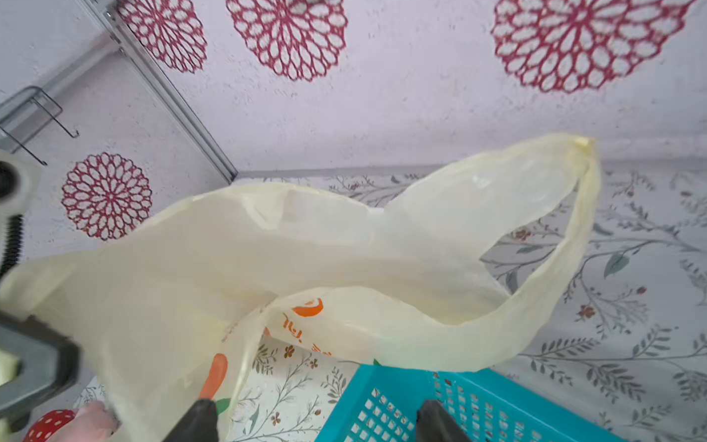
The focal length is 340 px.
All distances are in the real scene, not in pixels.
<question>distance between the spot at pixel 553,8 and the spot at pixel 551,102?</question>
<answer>It comes to 11.1 centimeters.</answer>
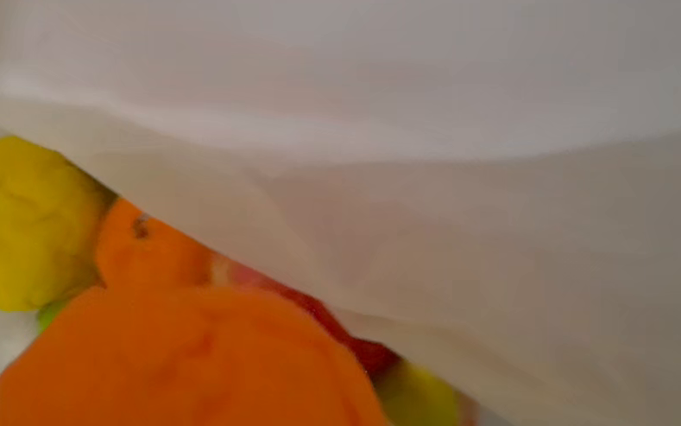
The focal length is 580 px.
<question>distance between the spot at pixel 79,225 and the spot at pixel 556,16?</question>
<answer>It comes to 19.8 centimeters.</answer>
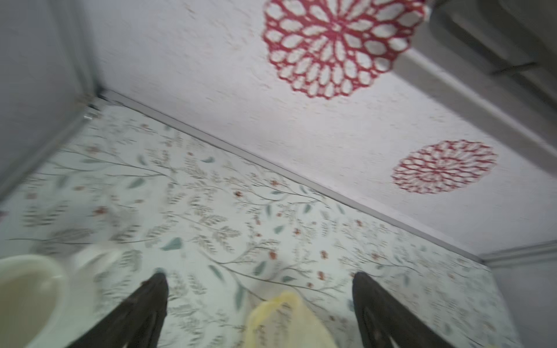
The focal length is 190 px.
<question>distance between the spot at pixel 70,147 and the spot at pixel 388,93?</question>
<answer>It comes to 51.9 centimeters.</answer>
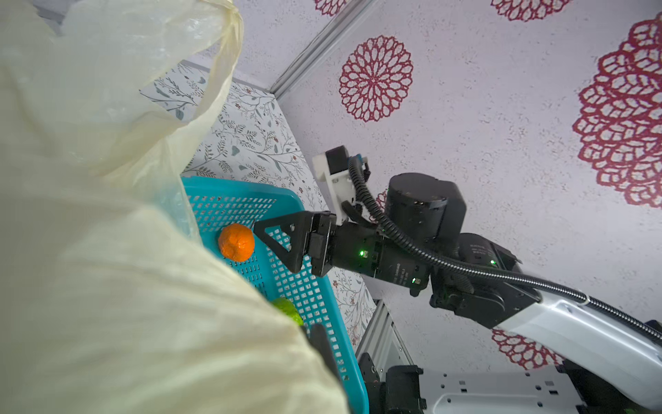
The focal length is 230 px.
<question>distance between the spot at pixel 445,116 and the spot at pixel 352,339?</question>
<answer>It comes to 56.7 centimeters.</answer>
